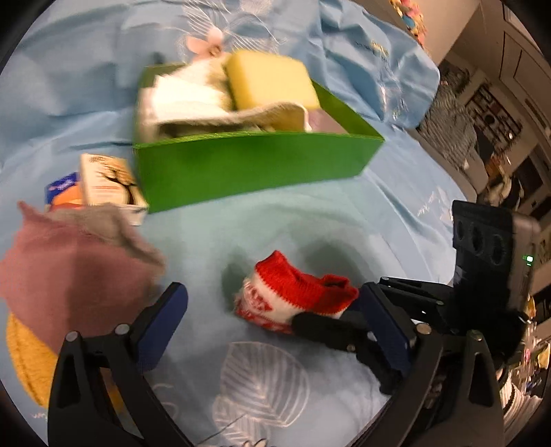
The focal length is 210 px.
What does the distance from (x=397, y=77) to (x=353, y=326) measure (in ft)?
2.365

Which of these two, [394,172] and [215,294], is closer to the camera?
[215,294]

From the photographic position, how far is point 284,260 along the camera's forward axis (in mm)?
123

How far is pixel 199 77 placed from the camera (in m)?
0.167

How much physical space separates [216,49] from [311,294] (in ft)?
1.109

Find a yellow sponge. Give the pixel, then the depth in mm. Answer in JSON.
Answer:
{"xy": [271, 82], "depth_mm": 153}

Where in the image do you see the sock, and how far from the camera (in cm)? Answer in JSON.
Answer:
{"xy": [293, 299], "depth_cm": 11.7}

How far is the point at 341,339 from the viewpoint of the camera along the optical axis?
0.100m

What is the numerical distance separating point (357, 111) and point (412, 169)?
0.225m

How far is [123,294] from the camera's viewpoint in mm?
102

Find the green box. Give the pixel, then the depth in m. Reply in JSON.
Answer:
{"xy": [251, 165], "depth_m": 0.168}

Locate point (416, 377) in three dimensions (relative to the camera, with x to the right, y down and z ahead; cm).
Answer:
(4.3, 4.7, 4.1)

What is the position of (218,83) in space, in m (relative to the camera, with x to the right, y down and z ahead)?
(-0.054, -0.132, 0.160)

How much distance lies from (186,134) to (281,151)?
78 millimetres

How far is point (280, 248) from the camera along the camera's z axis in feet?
0.590

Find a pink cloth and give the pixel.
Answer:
(69,275)

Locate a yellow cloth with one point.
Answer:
(27, 358)

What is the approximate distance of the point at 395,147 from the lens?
45.9 cm

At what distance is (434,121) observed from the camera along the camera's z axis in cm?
86.8

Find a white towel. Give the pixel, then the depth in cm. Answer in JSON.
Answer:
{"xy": [182, 100], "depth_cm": 12.5}

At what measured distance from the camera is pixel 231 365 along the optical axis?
0.116m

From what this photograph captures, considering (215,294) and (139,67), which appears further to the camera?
(139,67)

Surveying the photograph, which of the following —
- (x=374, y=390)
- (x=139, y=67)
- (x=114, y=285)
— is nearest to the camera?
(x=114, y=285)
